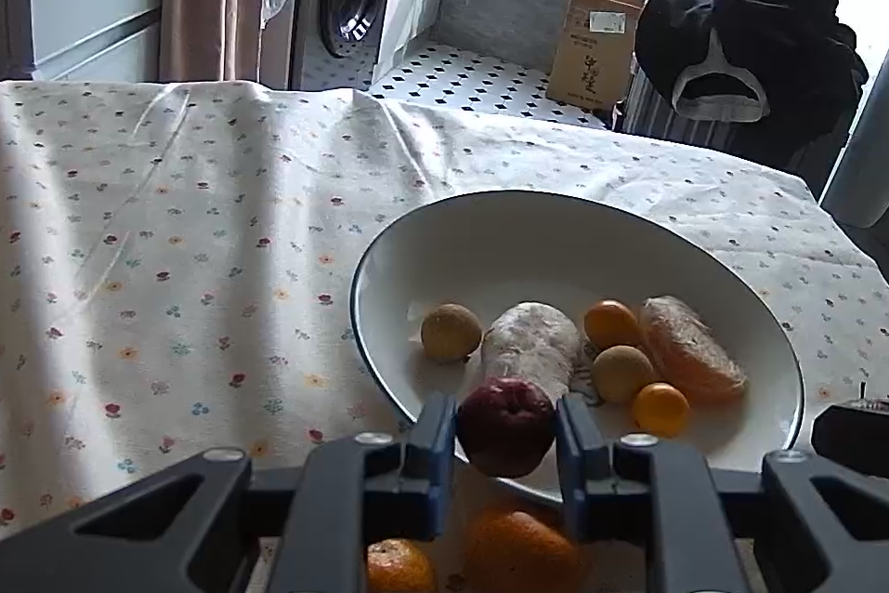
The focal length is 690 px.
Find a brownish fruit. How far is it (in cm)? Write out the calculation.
Position in the image: (504, 423)
Opposite edges: (505, 377), (505, 476)
Apparent size = 476 - 377 = 99 px
Real size ≈ 2.0 cm
Depth = focal length · real size / apparent size = 690 · 2.0 / 99 = 13.9 cm
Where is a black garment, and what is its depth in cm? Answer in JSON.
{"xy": [777, 25], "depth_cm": 114.7}
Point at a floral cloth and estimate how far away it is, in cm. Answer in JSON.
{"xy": [81, 289], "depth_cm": 29.1}
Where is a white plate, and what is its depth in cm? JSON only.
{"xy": [489, 251], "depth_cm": 35.9}
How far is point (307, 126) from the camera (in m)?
0.46
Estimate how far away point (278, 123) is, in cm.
44.4
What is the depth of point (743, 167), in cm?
59.3
